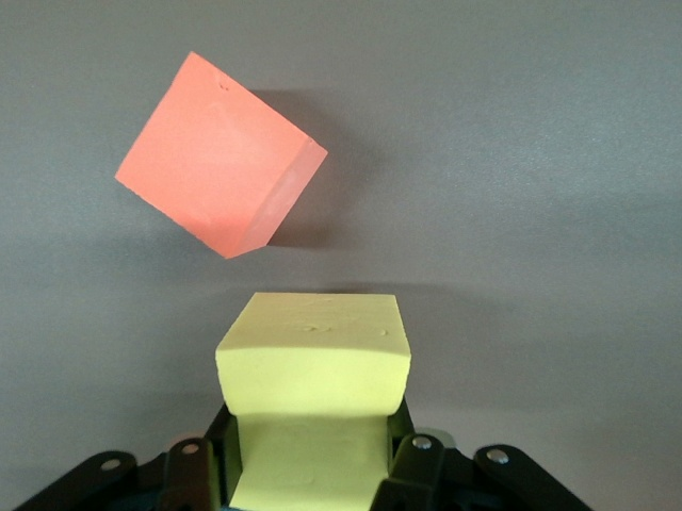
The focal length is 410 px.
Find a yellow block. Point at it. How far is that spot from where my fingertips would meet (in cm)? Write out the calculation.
Where the fingertips would meet: at (316, 407), depth: about 16.4 cm
Yellow block: at (313, 366), depth: about 12.9 cm
Forward = object depth - fingertip depth = 12.9 - 16.4 = -3.5 cm
Right of the fingertips: about 0.2 cm
Down from the fingertips: about -2.5 cm
Straight-line distance = sqrt(forward^2 + right^2 + down^2) = sqrt((-3.5)^2 + 0.2^2 + (-2.5)^2) = 4.3 cm
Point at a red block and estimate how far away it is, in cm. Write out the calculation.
Location: (216, 160)
Edges: (176, 221), (261, 102)
Apparent span = sqrt((261 - 176)^2 + (221 - 102)^2) = 146 px
Physical span: about 6.0 cm
Depth = focal length * physical span / apparent span = 410 * 6.0 / 146 = 16.8 cm
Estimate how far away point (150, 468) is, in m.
0.11
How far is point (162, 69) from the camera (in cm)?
22.4
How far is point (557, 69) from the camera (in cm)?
20.5
